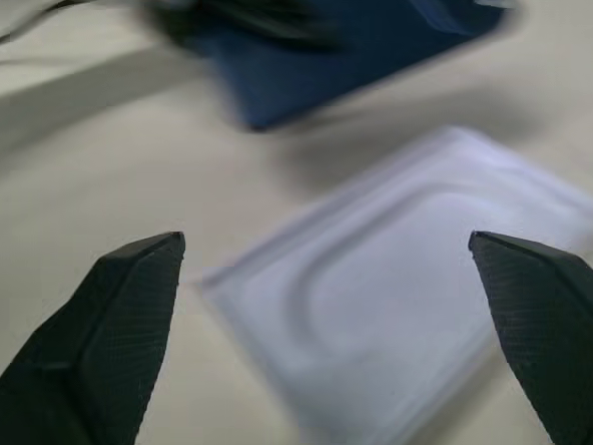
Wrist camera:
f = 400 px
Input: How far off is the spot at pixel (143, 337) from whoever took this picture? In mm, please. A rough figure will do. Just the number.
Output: 74
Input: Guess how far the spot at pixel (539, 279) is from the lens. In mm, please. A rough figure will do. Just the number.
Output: 74
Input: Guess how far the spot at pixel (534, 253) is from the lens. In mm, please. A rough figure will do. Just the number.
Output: 77
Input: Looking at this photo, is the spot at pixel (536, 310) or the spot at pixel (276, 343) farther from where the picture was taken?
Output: spot at pixel (276, 343)
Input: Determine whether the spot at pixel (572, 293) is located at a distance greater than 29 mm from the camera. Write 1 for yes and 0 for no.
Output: 1
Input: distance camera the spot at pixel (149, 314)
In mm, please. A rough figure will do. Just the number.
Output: 77
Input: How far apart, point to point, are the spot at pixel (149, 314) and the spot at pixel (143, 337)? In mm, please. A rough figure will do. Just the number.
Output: 5
